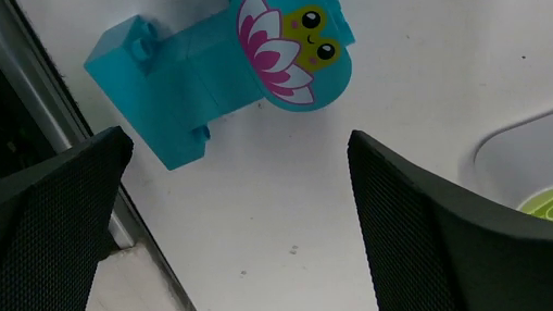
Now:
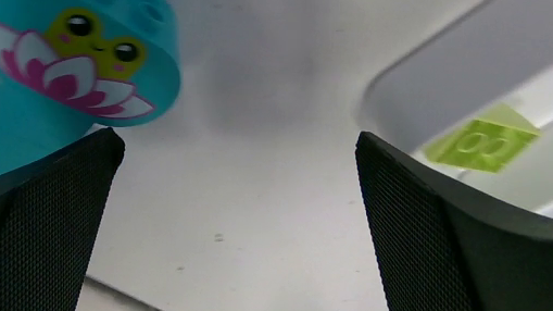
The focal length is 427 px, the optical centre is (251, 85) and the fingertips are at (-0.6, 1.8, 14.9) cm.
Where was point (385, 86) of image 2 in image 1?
[493, 145]
